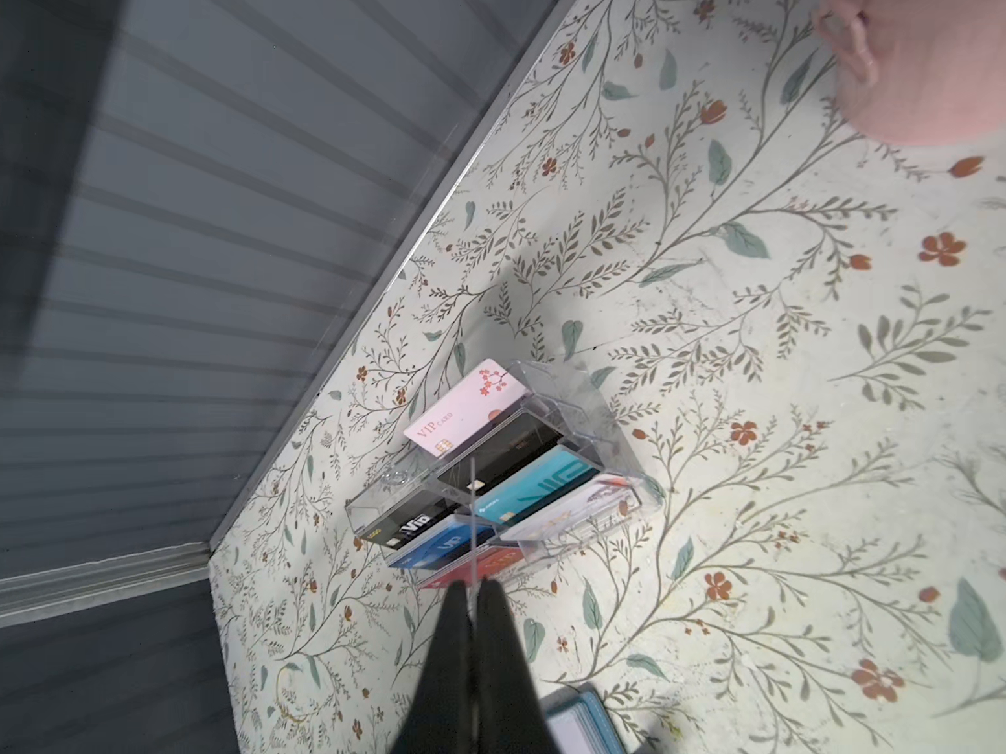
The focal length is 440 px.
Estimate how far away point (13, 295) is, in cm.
36.3
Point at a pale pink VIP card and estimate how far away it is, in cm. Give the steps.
Pixel: (489, 392)
Edges: (449, 390), (479, 429)
Size in the image = √((479 - 449)² + (429 - 390)²) = 49 px
Real size ≈ 3.3 cm
Depth = focal length × real size / size in the image = 440 × 3.3 / 49 = 29.6 cm
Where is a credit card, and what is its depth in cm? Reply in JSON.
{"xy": [523, 438], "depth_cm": 27.6}
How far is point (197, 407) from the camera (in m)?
0.556
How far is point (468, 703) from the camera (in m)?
0.063
